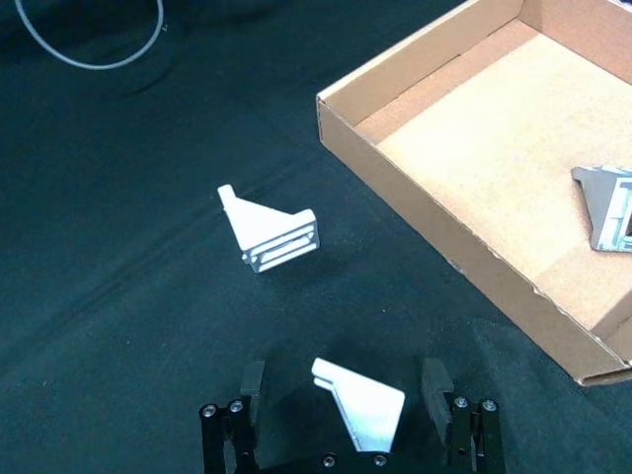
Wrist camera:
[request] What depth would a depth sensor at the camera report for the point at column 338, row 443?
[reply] 17.9 cm.
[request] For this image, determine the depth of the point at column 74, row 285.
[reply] 22.1 cm.
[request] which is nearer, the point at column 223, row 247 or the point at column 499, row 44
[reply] The point at column 223, row 247.
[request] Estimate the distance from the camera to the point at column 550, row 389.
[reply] 18.6 cm.
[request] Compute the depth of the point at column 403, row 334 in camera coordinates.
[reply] 20.0 cm.
